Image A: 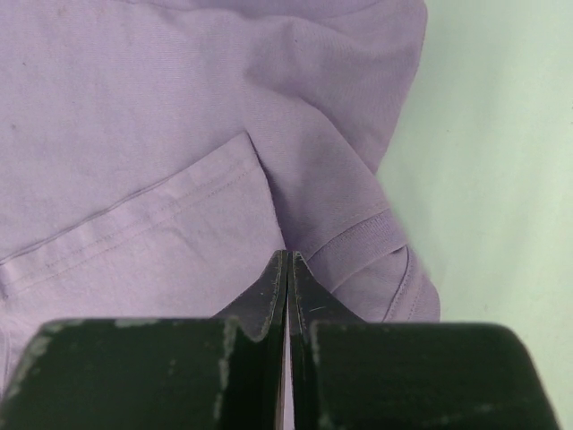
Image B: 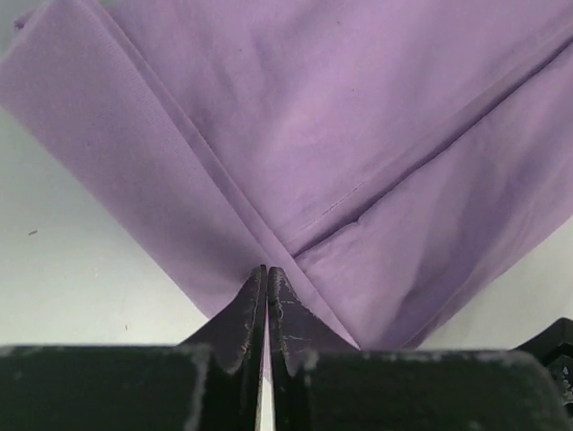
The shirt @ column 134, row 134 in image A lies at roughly 0.201 m from the camera.
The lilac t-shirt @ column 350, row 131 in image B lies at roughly 0.183 m from the camera.
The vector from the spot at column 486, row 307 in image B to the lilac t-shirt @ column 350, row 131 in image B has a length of 0.168 m.
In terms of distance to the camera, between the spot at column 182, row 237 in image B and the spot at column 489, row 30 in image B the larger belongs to the spot at column 489, row 30 in image B.
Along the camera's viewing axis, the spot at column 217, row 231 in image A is 0.193 m out.
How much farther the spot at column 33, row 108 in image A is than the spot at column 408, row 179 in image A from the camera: 0.035 m.
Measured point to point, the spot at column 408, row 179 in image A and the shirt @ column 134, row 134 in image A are 0.154 m apart.
